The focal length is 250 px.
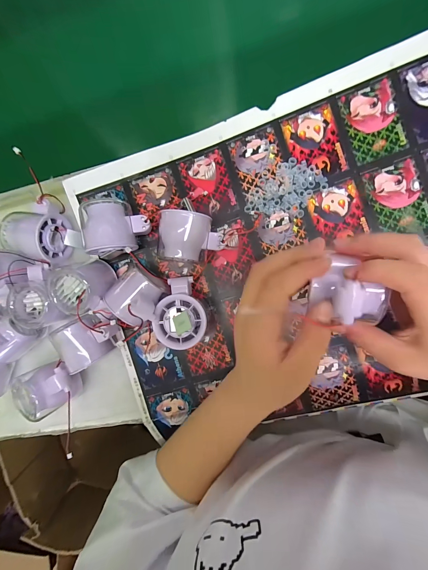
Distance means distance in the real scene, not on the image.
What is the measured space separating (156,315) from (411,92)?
374 mm

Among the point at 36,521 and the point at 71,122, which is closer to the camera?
the point at 36,521

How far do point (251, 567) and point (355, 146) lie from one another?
39.9 cm

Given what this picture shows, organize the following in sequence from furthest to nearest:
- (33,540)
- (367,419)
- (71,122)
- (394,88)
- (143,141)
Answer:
1. (143,141)
2. (71,122)
3. (33,540)
4. (367,419)
5. (394,88)

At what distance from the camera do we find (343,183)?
0.291 meters

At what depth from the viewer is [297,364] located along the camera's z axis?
0.177 metres

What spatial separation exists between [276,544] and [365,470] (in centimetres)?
9.8

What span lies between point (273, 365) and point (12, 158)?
1.056 metres

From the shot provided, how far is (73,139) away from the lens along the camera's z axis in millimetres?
1144

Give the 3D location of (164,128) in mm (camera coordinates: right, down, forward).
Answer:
(-292, -916, 1450)

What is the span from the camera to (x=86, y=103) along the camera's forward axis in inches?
43.62

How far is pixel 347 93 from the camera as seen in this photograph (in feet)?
0.932

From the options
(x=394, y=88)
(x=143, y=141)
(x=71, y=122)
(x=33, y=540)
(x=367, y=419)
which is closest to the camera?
(x=394, y=88)

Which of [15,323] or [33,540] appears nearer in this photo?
[15,323]

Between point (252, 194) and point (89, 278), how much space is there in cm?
21.9

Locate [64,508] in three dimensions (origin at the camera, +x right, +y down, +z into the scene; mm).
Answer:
(-378, 567, 627)

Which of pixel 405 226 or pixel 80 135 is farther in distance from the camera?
pixel 80 135

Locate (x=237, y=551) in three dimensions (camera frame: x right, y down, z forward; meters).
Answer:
(0.017, 0.195, 0.182)

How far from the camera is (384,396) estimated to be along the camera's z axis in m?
0.299

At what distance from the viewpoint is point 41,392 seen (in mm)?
290

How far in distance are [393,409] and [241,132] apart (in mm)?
446

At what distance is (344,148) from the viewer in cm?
28.9

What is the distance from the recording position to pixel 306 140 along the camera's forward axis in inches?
11.57
